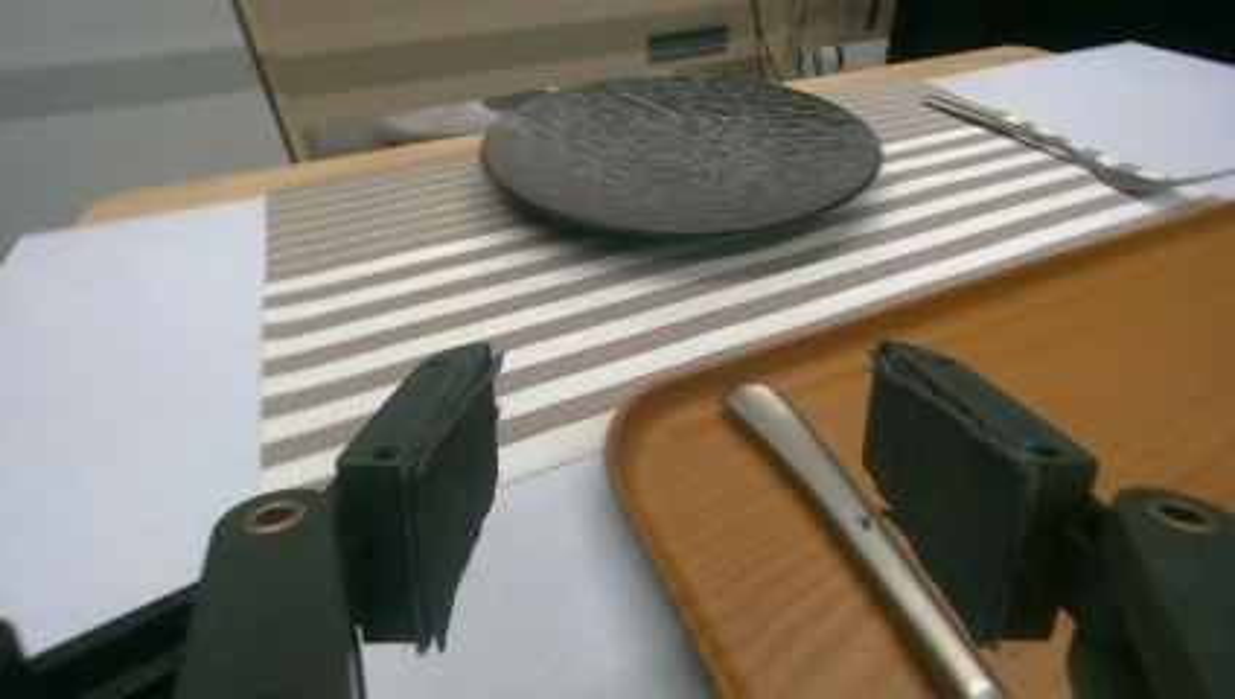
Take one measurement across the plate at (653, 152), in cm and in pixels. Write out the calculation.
Real size ≈ 19.9 cm
Opposite edges: (482, 155), (881, 155)
Size in pixels = 881 − 482 = 399 px
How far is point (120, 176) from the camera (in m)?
1.140
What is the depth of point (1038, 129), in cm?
39.4
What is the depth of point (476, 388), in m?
0.088
